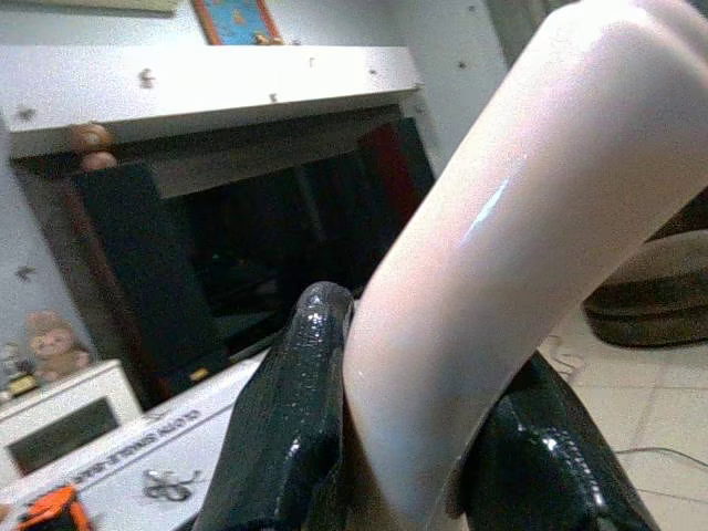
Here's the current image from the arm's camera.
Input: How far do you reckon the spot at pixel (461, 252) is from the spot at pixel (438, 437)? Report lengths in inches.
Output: 1.0 in
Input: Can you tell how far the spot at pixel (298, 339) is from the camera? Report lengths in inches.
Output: 2.6 in
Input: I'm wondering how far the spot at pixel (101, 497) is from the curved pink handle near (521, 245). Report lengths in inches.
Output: 39.3 in
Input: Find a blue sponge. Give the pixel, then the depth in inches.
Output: no blue sponge in this image
